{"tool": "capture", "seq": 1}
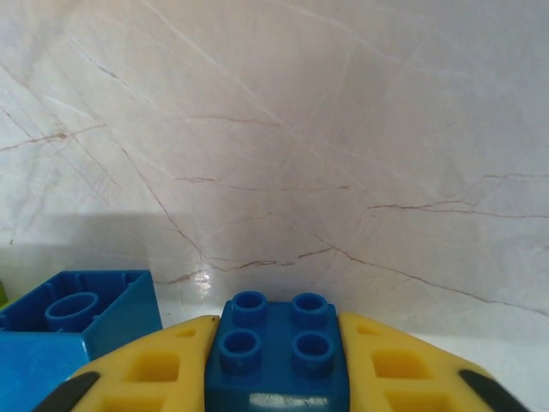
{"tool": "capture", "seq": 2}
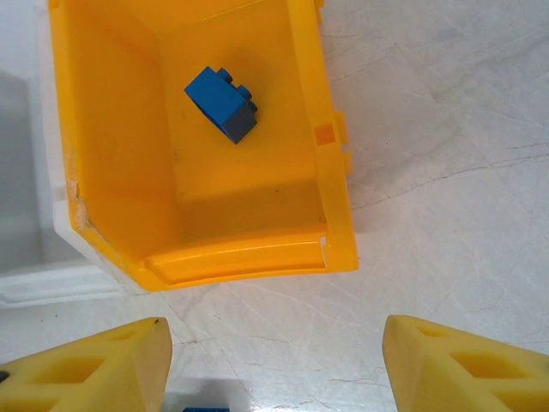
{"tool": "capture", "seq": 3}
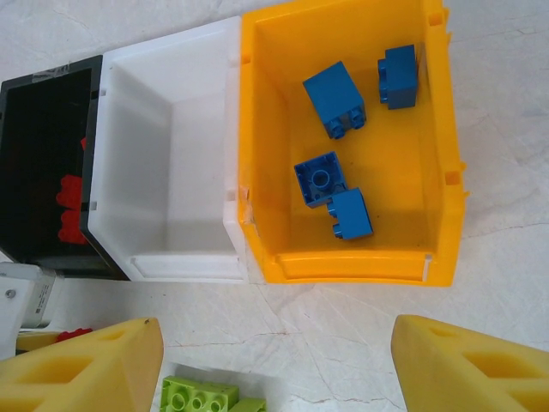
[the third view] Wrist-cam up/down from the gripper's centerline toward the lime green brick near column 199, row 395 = down
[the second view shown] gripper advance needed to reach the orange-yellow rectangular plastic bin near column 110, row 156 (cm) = 9
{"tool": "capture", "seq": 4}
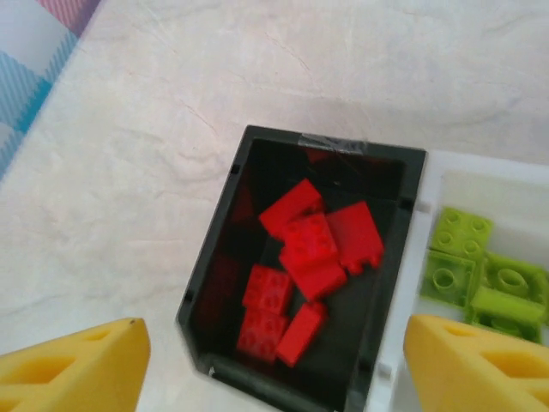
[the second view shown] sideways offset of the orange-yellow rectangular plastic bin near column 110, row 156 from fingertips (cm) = left by 8
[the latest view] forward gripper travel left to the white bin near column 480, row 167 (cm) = 10
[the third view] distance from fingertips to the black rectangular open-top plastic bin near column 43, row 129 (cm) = 34
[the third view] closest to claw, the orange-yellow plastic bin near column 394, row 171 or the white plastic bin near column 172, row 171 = orange-yellow plastic bin
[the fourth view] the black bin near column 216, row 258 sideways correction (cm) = left by 4
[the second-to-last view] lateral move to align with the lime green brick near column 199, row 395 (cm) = left by 6
